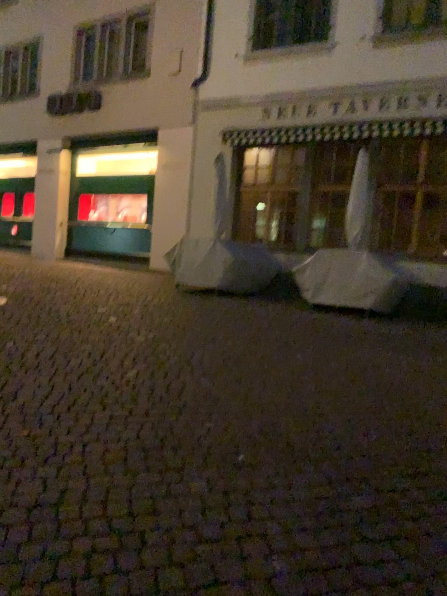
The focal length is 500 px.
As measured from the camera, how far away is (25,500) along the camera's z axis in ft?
7.02

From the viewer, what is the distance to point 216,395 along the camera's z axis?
3.45 metres

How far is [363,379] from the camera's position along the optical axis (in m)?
3.91

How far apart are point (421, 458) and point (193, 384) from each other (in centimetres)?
159

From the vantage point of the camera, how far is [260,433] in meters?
3.03

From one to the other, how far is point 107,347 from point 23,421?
1.53 m

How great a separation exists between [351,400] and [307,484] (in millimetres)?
1195

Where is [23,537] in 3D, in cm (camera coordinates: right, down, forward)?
(-76, 94, 190)

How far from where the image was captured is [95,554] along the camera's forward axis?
182 cm

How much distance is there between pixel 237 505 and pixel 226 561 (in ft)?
1.38

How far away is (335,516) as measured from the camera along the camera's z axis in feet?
7.25

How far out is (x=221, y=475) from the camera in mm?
2521

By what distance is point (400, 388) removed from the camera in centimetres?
381

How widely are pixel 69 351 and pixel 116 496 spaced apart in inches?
88.3

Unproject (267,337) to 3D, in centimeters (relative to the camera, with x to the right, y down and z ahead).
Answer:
(42, 43, 462)

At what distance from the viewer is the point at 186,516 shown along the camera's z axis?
2.15 meters

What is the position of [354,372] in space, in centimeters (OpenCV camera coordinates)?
(106, 66, 402)
